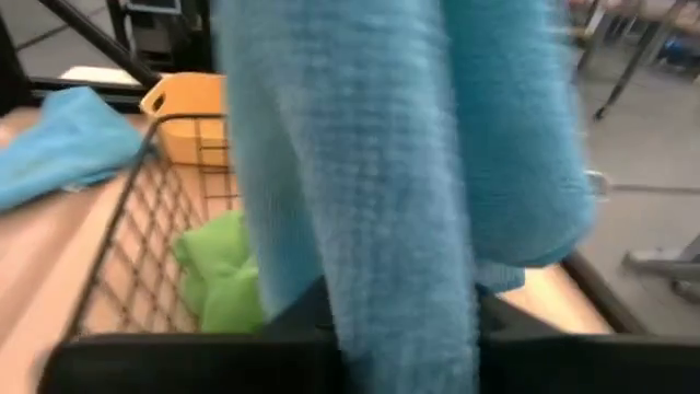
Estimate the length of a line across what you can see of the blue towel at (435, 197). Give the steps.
Physical size ≈ 9.0 cm
Edges: (244, 197), (592, 197)
Size in the image = 592 − 244 = 348 px
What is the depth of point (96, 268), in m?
0.183
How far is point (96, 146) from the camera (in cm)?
42.6
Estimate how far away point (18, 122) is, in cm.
49.0
